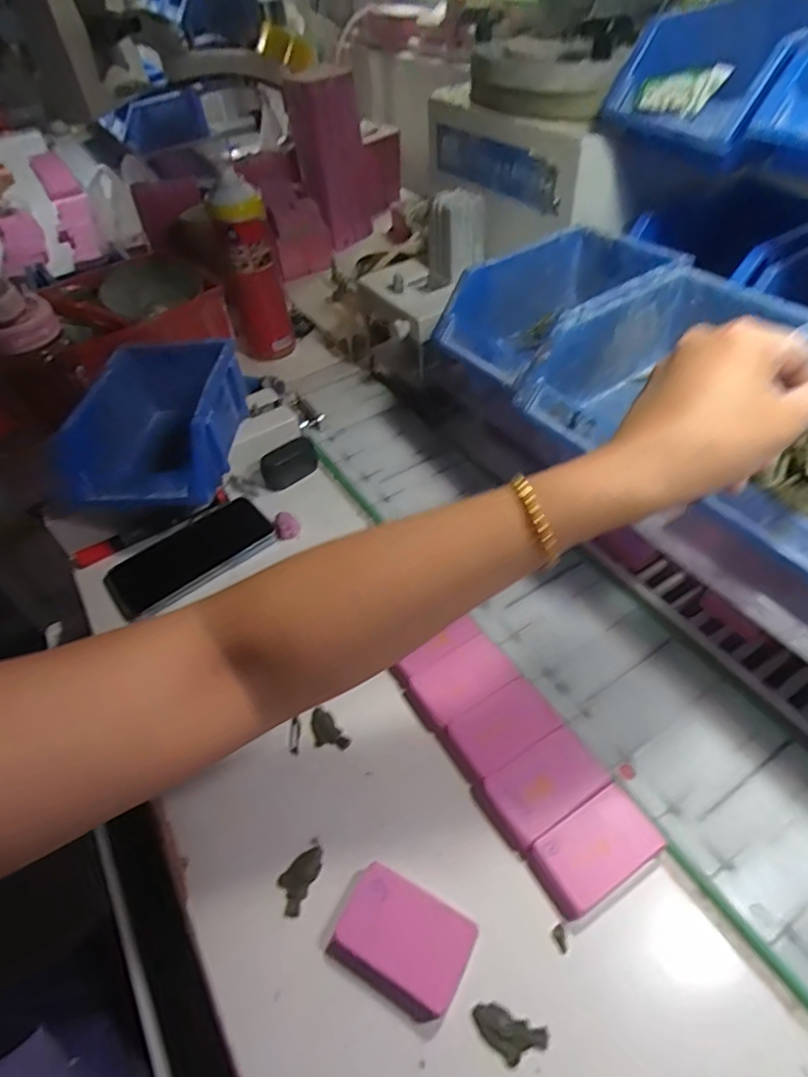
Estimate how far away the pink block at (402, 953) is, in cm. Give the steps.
Opposite edges: (342, 904), (461, 981)
Real size ≈ 7.9 cm
Size in the image = √((461 - 342)² + (981 - 904)²) = 142 px
Focal length ≈ 580 px
Distance = focal length × real size / size in the image = 580 × 7.9 / 142 = 32.3 cm
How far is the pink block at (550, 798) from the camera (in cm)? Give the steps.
Opposite edges: (495, 826), (587, 748)
Real size ≈ 7.7 cm
Size in the image = √((587 - 495)² + (826 - 748)²) = 121 px
Distance = focal length × real size / size in the image = 580 × 7.7 / 121 = 36.9 cm
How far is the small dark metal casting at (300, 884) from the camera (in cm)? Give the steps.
Opposite edges: (318, 843), (283, 915)
Real size ≈ 4.9 cm
Size in the image = √((318 - 283)² + (915 - 843)²) = 80 px
Distance = focal length × real size / size in the image = 580 × 4.9 / 80 = 35.5 cm
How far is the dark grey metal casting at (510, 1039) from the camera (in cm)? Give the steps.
Opposite edges: (475, 1005), (522, 1057)
Real size ≈ 3.6 cm
Size in the image = √((522 - 475)² + (1057 - 1005)²) = 70 px
Distance = focal length × real size / size in the image = 580 × 3.6 / 70 = 29.8 cm
